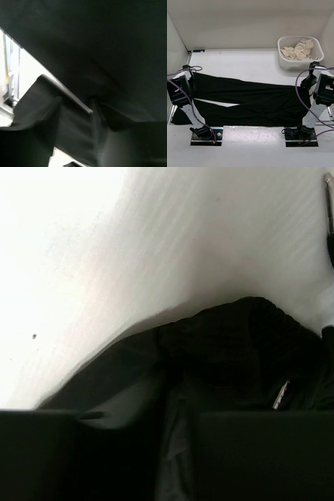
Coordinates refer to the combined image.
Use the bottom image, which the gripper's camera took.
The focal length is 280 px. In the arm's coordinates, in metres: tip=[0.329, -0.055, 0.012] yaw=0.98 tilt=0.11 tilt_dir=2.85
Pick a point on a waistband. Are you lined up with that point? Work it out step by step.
Waistband: pixel (240, 341)
Going straight down, the gripper lands at: (177, 362)
Error right in the picture ~ 0.030 m
Error up in the picture ~ 0.026 m
Picture right, in the arm's axes = (cos(yaw), sin(yaw)) = (cos(0.98), sin(0.98)) = (0.557, 0.830)
Picture up, in the arm's axes = (-sin(yaw), cos(yaw)) = (-0.830, 0.557)
Move = error right * picture right + error up * picture up = 0.030 * (0.557, 0.830) + 0.026 * (-0.830, 0.557) = (-0.005, 0.039) m
Target = tip + move = (0.329, -0.055) + (-0.005, 0.039) = (0.324, -0.016) m
Distance to move = sqrt((-0.005)**2 + 0.039**2) = 0.039 m
Lined up (within 0.02 m)? 0.039 >= 0.02, so no
